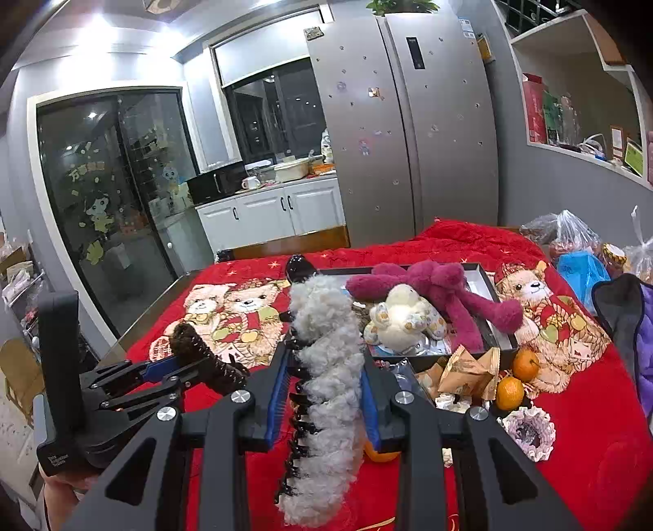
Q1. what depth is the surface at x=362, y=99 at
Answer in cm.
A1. About 96.5 centimetres

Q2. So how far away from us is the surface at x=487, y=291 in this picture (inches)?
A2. About 13.3 inches

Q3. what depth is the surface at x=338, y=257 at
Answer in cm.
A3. About 57.8 centimetres

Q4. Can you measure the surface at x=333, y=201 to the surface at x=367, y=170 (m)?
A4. About 0.551 metres

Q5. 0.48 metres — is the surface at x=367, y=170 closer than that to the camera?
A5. Nope

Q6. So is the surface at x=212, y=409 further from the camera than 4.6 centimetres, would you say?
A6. Yep

